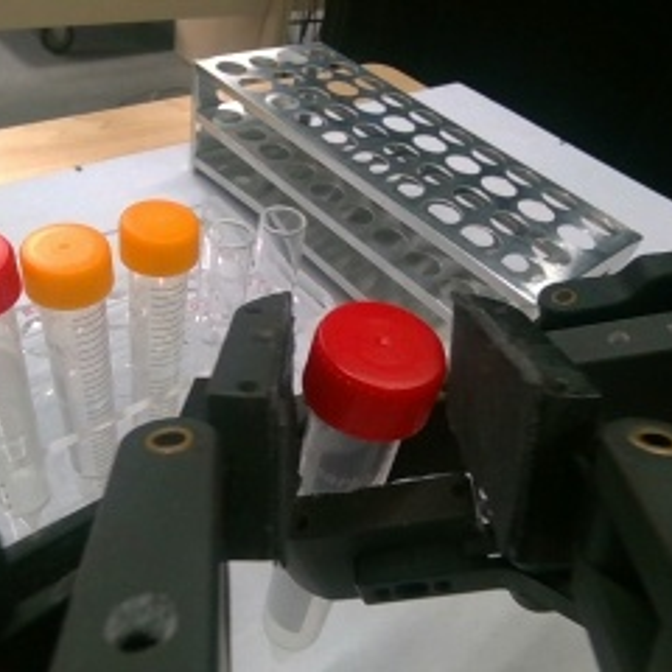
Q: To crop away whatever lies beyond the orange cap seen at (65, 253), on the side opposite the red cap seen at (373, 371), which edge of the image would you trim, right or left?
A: Left
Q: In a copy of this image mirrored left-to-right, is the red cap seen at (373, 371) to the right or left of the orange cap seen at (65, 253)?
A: Left
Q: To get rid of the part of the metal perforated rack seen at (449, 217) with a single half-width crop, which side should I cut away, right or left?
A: Right
